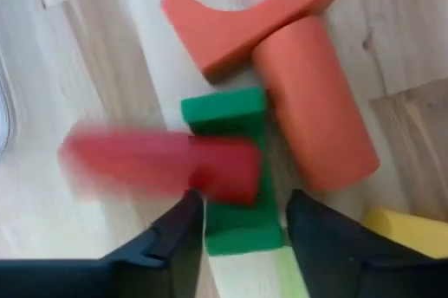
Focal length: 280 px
Is the red cylinder at (294, 56)'s pixel x-coordinate less than half the image width?
=> no
Which is horizontally closer to the image's right edge, the yellow block at (442, 240) or the red cylinder at (294, 56)?
=> the yellow block
